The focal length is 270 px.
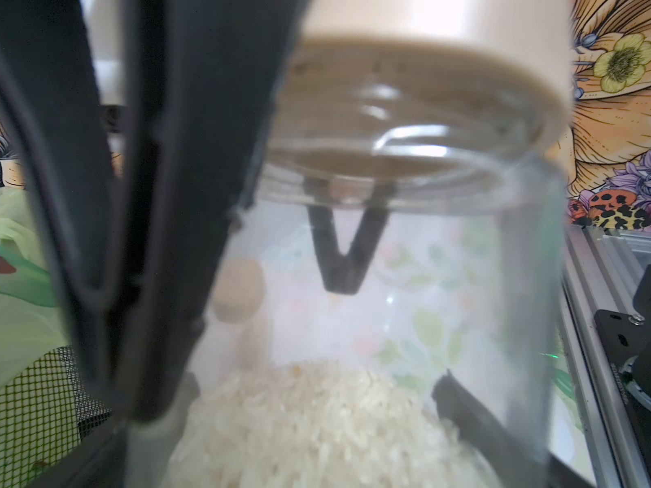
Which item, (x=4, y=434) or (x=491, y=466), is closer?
(x=491, y=466)

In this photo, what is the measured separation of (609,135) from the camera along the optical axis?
1.455 ft

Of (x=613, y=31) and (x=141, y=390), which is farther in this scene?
(x=613, y=31)

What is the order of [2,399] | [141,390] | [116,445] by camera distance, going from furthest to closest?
1. [2,399]
2. [116,445]
3. [141,390]

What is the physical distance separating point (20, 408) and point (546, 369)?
0.47 m

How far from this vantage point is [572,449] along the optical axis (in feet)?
0.90

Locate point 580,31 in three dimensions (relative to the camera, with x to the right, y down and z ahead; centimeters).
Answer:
(35.8, -28.1, 39.8)

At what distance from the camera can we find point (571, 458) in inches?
10.60

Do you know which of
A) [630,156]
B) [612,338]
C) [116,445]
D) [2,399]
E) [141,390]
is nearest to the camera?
[141,390]

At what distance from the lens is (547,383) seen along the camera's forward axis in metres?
0.32

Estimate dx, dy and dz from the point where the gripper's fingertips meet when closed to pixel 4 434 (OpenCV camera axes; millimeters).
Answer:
(-165, 47, 42)

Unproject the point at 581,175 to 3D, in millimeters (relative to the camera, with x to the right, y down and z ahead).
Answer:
(432, -109, 484)

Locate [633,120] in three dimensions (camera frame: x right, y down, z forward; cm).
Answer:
(45.3, -17.1, 42.4)

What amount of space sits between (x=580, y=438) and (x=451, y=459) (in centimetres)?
31.3

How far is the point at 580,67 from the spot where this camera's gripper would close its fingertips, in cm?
57.6

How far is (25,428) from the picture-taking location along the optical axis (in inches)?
5.84

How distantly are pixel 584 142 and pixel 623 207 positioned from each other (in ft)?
0.42

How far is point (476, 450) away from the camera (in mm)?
86

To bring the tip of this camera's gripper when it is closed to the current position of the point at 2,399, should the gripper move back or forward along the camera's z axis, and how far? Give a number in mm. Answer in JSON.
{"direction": "forward", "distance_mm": 38}

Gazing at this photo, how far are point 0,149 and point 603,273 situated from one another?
0.90 metres

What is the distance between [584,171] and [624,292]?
0.638 feet

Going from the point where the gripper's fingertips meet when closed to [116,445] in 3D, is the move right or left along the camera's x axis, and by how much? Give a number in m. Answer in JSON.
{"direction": "left", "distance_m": 0.048}

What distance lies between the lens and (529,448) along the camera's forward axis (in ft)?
0.21

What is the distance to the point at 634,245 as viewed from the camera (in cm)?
46.9

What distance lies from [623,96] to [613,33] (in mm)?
83

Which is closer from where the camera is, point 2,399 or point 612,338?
point 2,399

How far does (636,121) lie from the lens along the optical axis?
424mm
